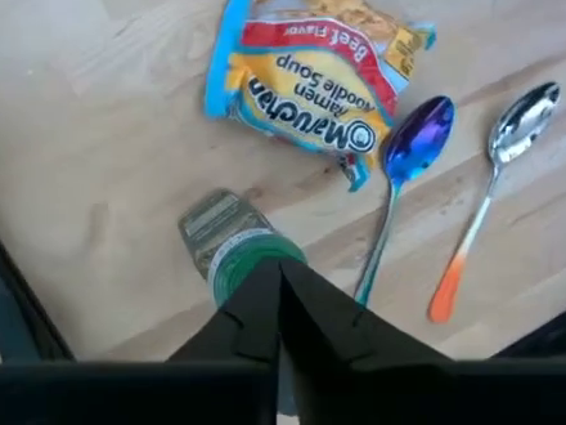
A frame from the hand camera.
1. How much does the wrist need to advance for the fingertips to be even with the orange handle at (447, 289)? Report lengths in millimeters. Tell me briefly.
About 193 millimetres, forward only.
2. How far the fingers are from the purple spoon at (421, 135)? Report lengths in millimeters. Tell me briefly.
Distance is 214 millimetres.
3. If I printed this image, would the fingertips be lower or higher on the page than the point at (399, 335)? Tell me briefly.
The fingertips are higher in the image.
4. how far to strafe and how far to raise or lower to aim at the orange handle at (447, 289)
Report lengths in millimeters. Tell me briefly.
About 160 millimetres right and 128 millimetres down.
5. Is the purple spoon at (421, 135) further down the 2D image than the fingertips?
No.
